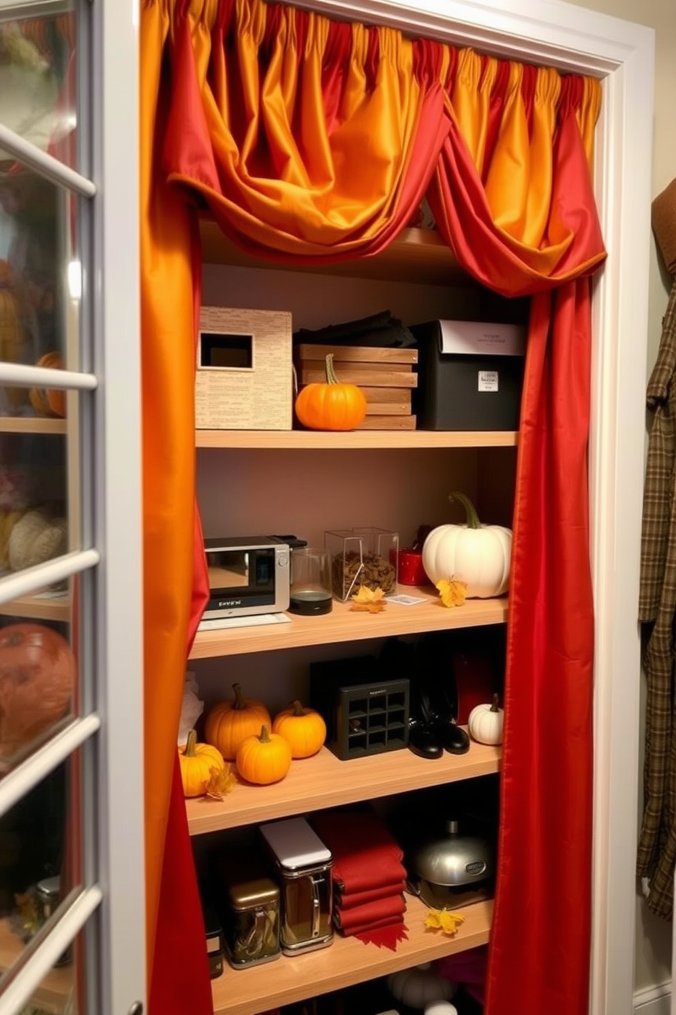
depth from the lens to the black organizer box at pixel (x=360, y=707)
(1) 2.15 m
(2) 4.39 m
1
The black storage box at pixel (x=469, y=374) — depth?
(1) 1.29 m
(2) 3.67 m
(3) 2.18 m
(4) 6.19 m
3
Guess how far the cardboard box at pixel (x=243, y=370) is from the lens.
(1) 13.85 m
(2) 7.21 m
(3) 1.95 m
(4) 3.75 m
3
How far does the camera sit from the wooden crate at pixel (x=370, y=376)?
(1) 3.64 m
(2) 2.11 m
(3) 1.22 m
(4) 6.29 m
2
